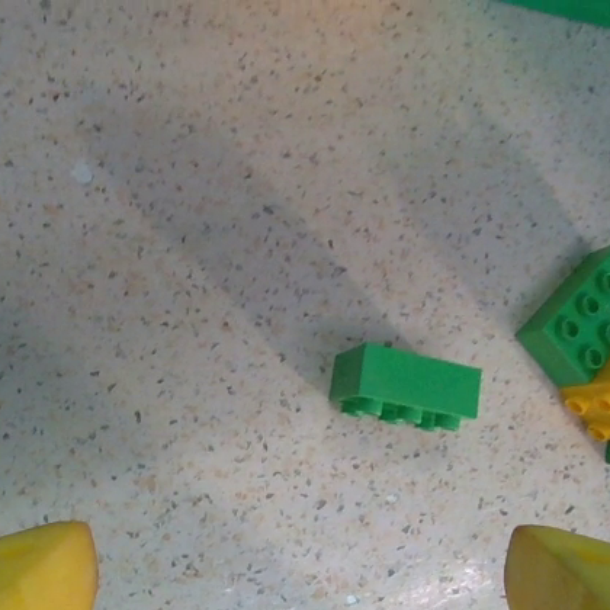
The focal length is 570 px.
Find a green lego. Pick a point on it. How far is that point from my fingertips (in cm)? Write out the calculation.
Where the fingertips would meet: pixel (299, 555), depth ≈ 9.3 cm
Green lego: pixel (397, 385), depth ≈ 20.1 cm
Ahead = object depth - fingertip depth = 20.1 - 9.3 = 10.8 cm
Right of the fingertips ≈ 3.6 cm
Down from the fingertips ≈ -2.1 cm
Distance = sqrt(ahead^2 + right^2 + down^2) = sqrt(10.8^2 + 3.6^2 + (-2.1)^2) = 11.6 cm
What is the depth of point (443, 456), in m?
0.236
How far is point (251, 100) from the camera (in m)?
0.237
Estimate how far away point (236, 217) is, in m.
0.228
